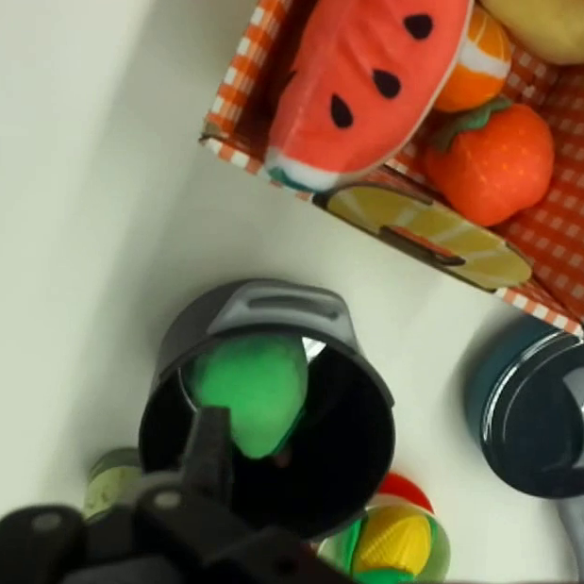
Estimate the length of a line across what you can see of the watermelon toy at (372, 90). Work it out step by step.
Physical span ~ 4.7 cm
Edges: (293, 63), (430, 110)
Span in the image = sqrt((430 - 293)**2 + (110 - 63)**2) = 145 px
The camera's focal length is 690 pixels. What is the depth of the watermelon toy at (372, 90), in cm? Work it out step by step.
Depth = focal length * physical span / span in the image = 690 * 4.7 / 145 = 22.4 cm
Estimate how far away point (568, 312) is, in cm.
29.0
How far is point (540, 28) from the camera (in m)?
0.291
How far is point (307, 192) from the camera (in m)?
0.246
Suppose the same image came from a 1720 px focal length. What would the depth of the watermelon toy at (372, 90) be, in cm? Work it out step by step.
Depth = focal length * physical span / span in the image = 1720 * 4.7 / 145 = 55.8 cm
